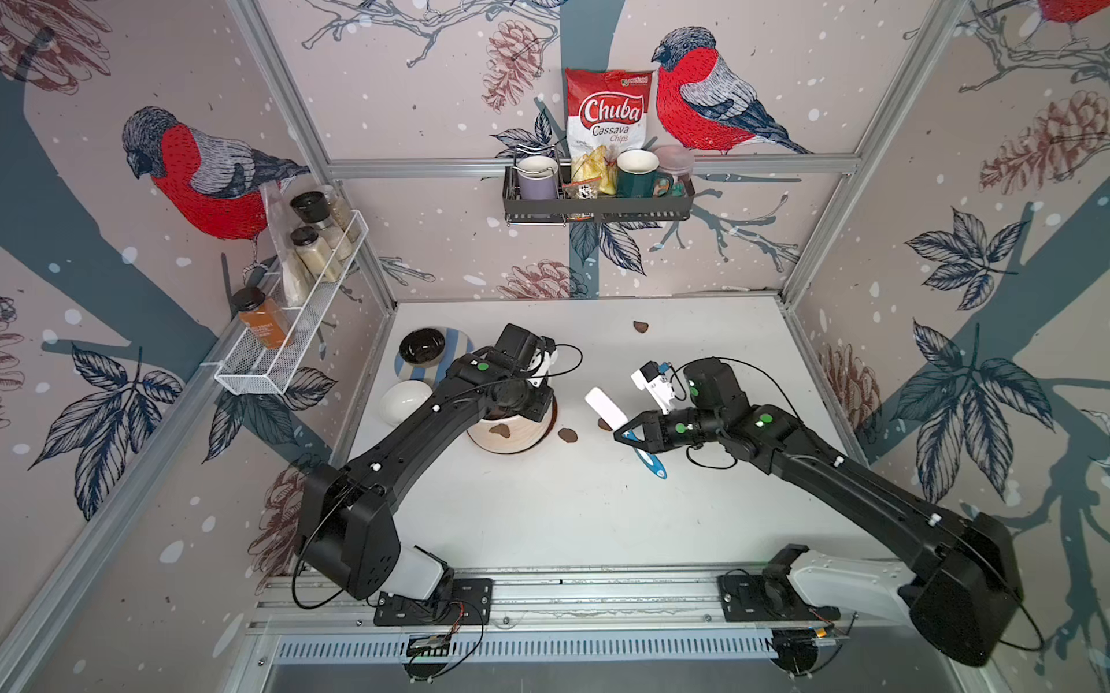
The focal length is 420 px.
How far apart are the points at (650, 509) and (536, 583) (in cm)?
26.0
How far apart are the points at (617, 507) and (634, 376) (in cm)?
31.0
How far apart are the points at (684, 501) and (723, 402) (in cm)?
36.8
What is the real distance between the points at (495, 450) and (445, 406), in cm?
41.1
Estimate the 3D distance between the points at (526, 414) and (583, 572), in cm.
33.5
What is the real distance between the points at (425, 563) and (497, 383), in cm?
28.3
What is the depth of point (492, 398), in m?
0.583
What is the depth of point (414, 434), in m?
0.488
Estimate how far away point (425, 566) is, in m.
0.604
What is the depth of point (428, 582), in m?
0.618
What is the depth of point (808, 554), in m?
0.646
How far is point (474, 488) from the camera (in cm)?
89.1
